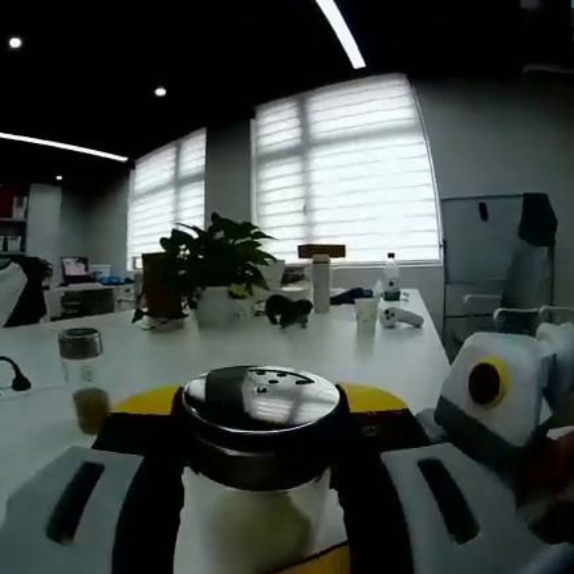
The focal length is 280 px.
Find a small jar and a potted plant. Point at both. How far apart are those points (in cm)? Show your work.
Small jar: at (81, 344), depth ≈ 24.7 cm
Potted plant: at (216, 260), depth ≈ 87.9 cm
Difference in the image plane ≈ 11.1 cm
Depth difference = 87.9 − 24.7 = 63.2 cm
Distance = √(difference in the image plane² + depth difference²) = √(11.1² + 63.2²) = 64.2 cm
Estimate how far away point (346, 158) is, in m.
2.249
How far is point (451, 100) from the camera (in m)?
1.650
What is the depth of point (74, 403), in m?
0.242
